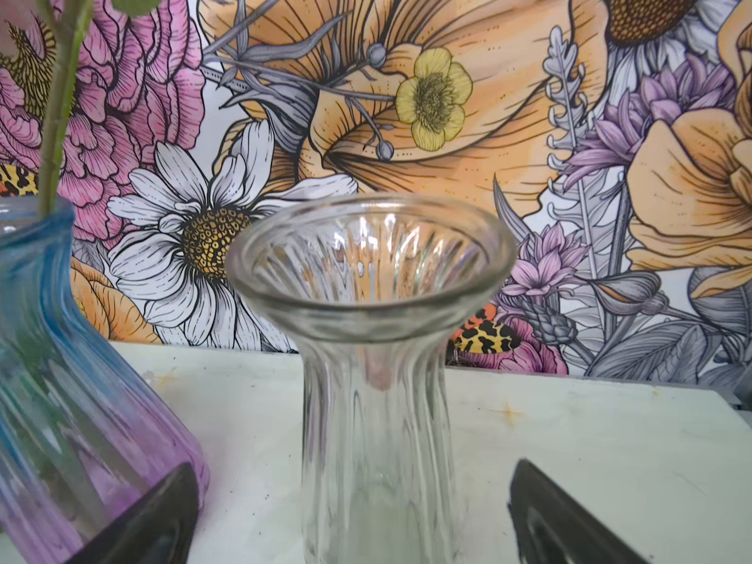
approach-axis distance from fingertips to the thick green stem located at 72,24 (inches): 4.5
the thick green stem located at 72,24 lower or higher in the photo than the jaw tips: higher
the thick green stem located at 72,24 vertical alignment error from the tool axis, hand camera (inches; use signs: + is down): -5.0
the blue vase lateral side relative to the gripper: left
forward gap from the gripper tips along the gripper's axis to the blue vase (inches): 2.1
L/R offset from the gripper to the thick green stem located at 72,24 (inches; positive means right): -4.7
